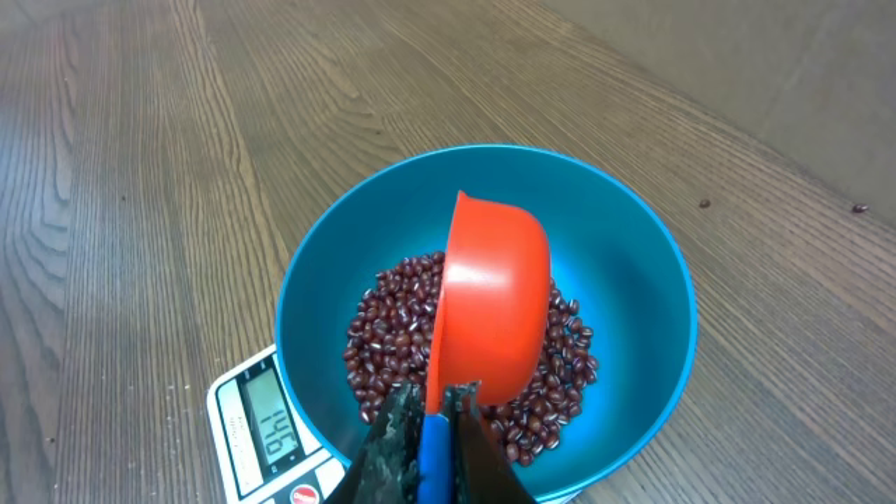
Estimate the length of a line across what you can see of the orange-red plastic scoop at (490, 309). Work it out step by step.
Actual span ≈ 2.8 cm
Endpoints: (440, 302), (544, 318)
Span in pixels = √((544 - 440)² + (318 - 302)²) = 105 px
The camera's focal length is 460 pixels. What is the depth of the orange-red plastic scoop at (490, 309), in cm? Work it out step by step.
Distance = focal length × actual span / span in pixels = 460 × 2.8 / 105 = 12.3 cm
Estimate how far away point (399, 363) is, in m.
0.209
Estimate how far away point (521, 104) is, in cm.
42.7
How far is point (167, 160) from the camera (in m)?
0.433
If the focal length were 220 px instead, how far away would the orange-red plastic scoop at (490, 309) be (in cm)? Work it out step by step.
Distance = focal length × actual span / span in pixels = 220 × 2.8 / 105 = 5.9 cm
